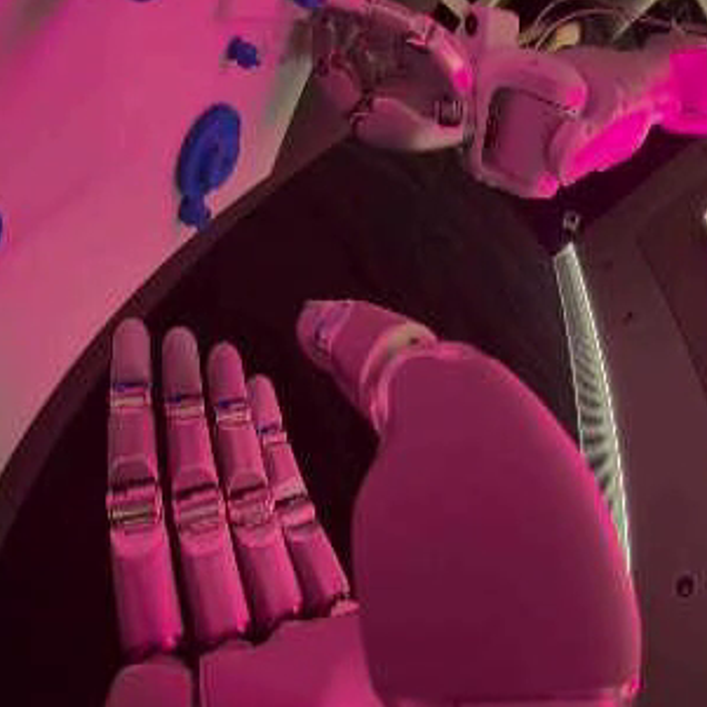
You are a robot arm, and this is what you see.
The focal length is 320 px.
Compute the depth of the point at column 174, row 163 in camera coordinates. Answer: 18.3 cm
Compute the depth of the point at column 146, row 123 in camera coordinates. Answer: 13.8 cm
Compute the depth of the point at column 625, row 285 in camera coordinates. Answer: 177.2 cm
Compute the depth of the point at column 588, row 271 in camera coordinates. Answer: 217.3 cm
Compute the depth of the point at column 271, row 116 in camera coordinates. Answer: 27.7 cm
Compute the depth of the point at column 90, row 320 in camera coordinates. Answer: 17.1 cm
